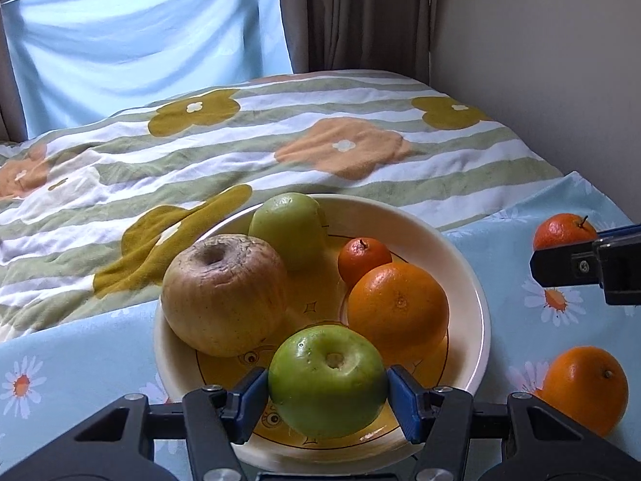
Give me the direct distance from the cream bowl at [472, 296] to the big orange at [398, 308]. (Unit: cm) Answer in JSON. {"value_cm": 6.1}
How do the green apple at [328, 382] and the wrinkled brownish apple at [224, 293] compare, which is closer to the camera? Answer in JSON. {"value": "green apple"}
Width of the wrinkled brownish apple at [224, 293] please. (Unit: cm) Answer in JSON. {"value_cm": 7.2}
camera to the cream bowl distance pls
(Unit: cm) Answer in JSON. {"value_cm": 21.5}
